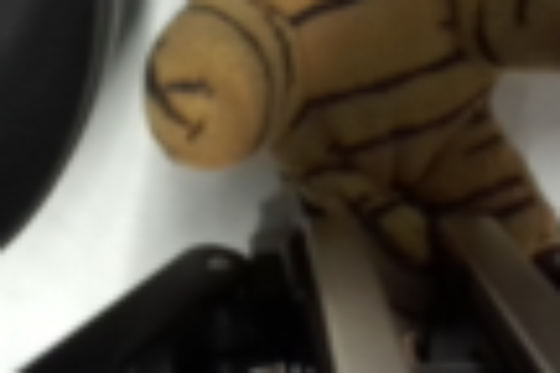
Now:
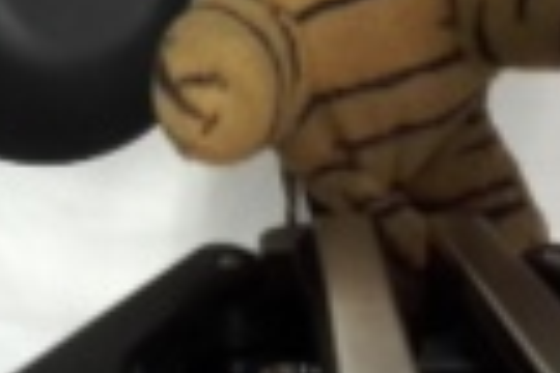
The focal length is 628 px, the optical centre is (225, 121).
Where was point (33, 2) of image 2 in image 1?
out of view
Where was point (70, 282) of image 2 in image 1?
out of view
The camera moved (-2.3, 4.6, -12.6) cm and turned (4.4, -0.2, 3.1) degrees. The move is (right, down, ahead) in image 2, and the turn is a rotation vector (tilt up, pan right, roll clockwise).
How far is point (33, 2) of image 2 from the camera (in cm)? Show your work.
In image 1: out of view, so can't triangulate
Depth ≈ 32.0 cm
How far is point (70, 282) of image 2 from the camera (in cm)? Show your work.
In image 1: out of view, so can't triangulate
Depth ≈ 36.2 cm
